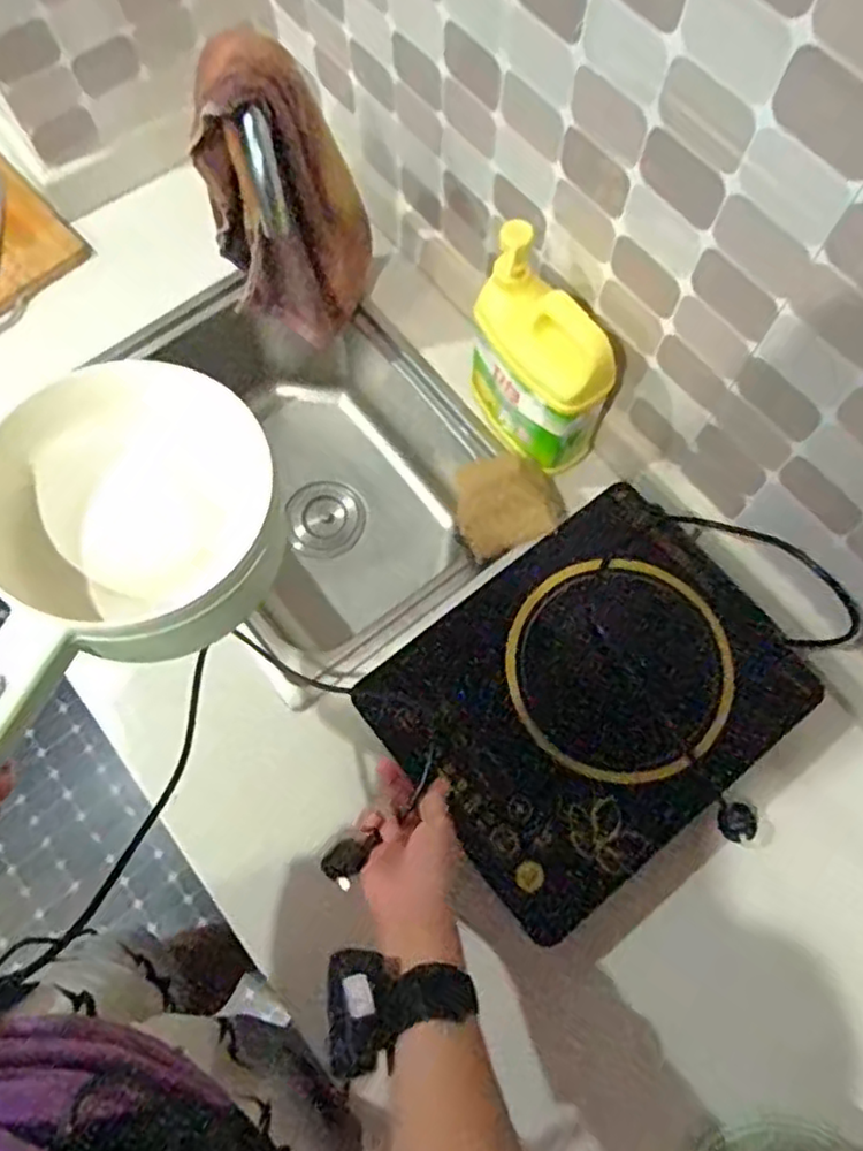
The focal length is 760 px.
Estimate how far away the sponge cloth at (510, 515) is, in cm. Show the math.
Edge pixels: (456, 526), (553, 480)
Actual size ≈ 10.5 cm
Size in pixels = √((553 − 456)² + (526 − 480)²) = 107 px
Depth = focal length × actual size / size in pixels = 760 × 10.5 / 107 = 74.6 cm
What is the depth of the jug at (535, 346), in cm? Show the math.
Edge pixels: (516, 219), (555, 473)
Actual size ≈ 24.0 cm
Size in pixels = √((555 − 516)² + (473 − 219)²) = 257 px
Depth = focal length × actual size / size in pixels = 760 × 24.0 / 257 = 71.0 cm
